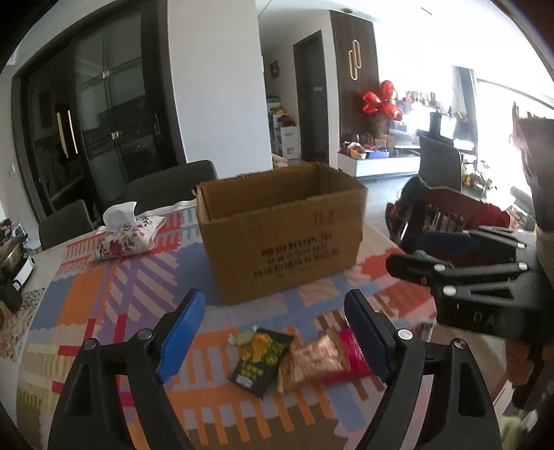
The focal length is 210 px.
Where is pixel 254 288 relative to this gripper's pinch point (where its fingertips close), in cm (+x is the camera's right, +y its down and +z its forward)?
(-2.9, 4.3, 17.7)

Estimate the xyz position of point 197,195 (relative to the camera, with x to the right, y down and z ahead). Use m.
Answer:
(-0.113, -0.059, 0.297)

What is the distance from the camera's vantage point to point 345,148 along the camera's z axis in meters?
2.27

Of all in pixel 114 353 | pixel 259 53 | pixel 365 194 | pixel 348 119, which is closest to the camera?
pixel 114 353

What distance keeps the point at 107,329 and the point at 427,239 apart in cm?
48.7

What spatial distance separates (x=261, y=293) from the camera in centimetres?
31.9

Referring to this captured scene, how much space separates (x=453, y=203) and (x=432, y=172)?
3.034 ft

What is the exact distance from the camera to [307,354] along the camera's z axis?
202 mm

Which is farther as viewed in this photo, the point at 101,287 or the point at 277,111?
the point at 277,111

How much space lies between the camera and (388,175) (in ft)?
7.82

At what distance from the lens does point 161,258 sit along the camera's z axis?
1.409 feet

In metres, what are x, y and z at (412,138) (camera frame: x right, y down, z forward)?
(2.182, -1.534, 2.589)

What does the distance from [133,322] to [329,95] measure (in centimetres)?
286.4

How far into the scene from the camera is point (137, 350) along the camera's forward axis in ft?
0.20

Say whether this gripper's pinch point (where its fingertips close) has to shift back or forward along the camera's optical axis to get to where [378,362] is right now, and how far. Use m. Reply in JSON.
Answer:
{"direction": "back", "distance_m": 0.064}

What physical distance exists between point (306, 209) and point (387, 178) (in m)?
2.75

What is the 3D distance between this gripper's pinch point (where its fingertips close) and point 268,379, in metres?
0.14

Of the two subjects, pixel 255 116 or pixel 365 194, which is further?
pixel 255 116

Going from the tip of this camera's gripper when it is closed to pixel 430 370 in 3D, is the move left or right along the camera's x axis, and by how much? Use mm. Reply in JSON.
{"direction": "right", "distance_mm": 62}

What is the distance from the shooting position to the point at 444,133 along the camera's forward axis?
229.4 cm

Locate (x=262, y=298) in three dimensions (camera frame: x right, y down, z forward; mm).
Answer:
(-18, 100, 325)

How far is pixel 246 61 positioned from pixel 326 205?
137.3 cm

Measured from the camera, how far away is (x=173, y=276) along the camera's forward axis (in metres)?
0.38

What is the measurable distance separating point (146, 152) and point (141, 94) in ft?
1.45

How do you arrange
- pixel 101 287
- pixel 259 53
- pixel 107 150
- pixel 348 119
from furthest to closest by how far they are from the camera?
pixel 348 119, pixel 107 150, pixel 259 53, pixel 101 287

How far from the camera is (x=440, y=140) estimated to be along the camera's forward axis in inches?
94.09
